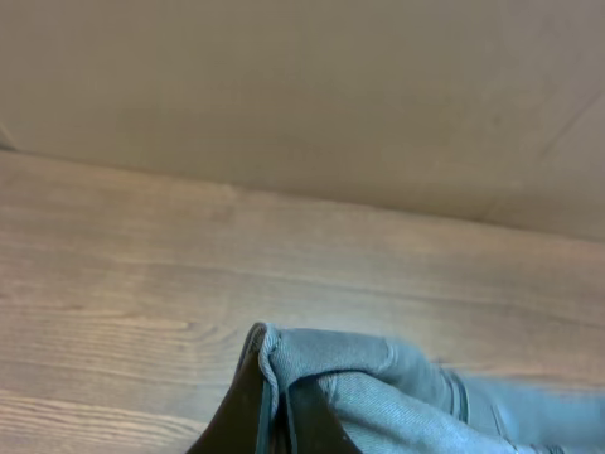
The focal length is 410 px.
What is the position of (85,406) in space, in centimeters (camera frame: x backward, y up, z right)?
(-48.0, -21.9, -26.6)

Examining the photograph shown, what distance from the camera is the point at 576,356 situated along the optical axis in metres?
0.632

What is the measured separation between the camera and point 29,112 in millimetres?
583

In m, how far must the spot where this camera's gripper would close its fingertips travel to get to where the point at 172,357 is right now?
0.485

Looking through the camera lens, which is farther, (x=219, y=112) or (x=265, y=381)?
(x=219, y=112)

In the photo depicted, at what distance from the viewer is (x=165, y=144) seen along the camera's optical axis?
621mm

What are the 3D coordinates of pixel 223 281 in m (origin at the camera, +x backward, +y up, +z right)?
(-0.601, -0.081, -0.118)

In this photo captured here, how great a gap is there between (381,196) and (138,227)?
0.397 metres

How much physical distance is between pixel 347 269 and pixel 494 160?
0.267 m

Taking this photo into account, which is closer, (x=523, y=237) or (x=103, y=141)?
(x=103, y=141)

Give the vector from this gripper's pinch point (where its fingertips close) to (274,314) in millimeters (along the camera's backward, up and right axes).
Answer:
(-492, -92, -35)

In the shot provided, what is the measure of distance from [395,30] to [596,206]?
18.69 inches

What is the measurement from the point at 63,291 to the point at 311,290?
354mm

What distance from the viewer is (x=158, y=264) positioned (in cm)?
59.9

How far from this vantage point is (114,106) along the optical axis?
56.0 cm

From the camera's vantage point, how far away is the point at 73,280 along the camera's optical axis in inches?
22.16

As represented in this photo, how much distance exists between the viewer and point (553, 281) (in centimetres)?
70.2

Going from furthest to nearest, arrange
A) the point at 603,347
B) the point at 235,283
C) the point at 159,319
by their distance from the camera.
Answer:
the point at 603,347, the point at 235,283, the point at 159,319

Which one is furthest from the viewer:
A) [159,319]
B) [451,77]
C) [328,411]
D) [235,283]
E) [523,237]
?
[523,237]

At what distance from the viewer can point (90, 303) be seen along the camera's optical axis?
54.9 cm

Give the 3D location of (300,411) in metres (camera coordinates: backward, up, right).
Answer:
(-0.066, -0.030, 0.000)

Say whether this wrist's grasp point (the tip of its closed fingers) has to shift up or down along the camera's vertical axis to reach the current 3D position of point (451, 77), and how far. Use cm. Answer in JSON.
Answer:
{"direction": "up", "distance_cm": 21.1}

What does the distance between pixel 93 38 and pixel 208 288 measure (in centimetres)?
35.3

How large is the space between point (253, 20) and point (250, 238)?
0.321 meters

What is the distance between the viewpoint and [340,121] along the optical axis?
1.840 feet

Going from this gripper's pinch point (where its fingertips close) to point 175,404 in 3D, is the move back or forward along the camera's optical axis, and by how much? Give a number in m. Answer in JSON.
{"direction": "forward", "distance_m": 0.405}

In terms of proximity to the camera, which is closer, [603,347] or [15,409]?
[15,409]
